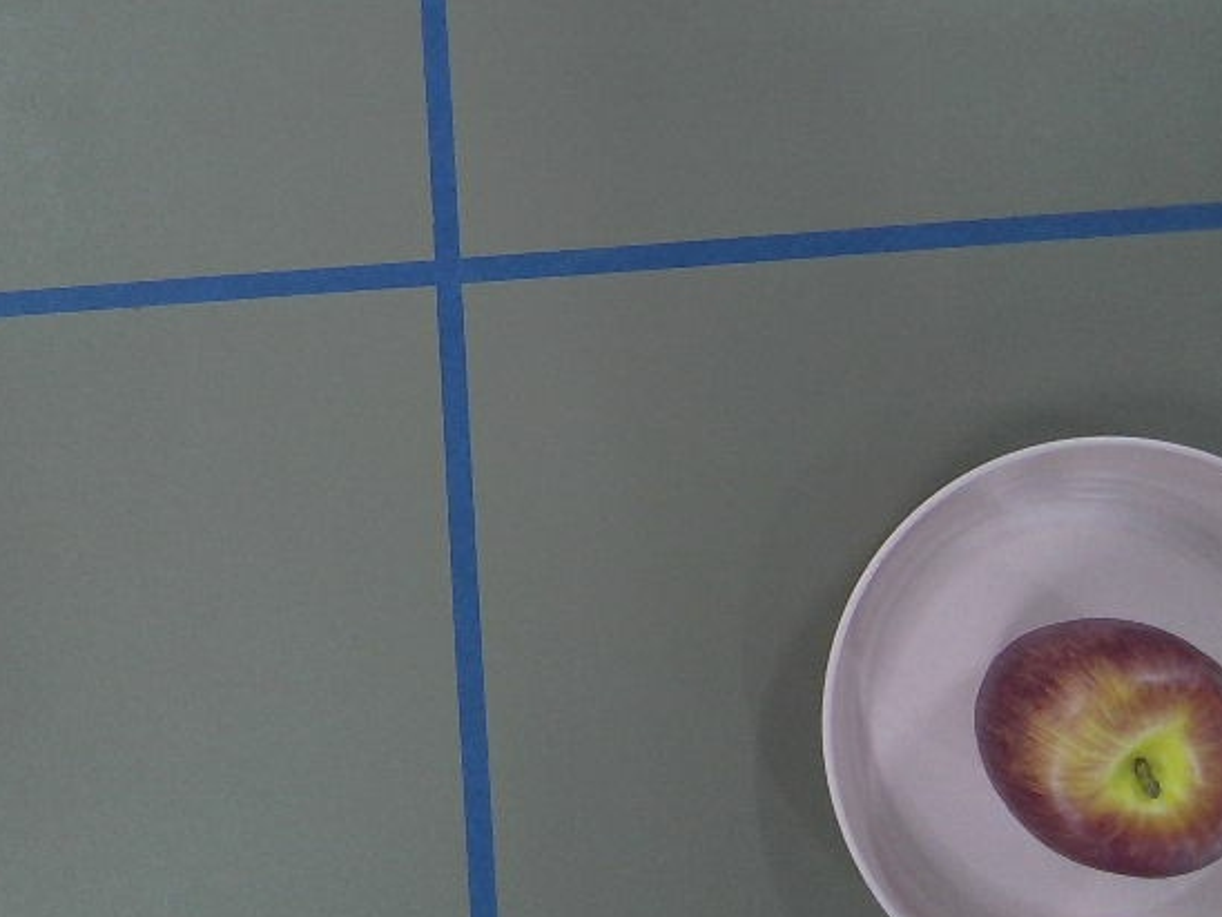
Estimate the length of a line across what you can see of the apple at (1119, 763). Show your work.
Real size ≈ 7.4 cm
Endpoints: (1119, 621), (1119, 873)
Size in pixels = 873 - 621 = 252 px
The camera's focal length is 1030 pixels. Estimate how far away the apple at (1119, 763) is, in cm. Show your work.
Depth = focal length · real size / size in pixels = 1030 · 7.4 / 252 = 30.2 cm
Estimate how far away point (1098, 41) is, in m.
0.396
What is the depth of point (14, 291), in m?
0.410
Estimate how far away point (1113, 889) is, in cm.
36.7
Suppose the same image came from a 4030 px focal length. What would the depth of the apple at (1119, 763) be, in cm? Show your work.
Depth = focal length · real size / size in pixels = 4030 · 7.4 / 252 = 118.3 cm
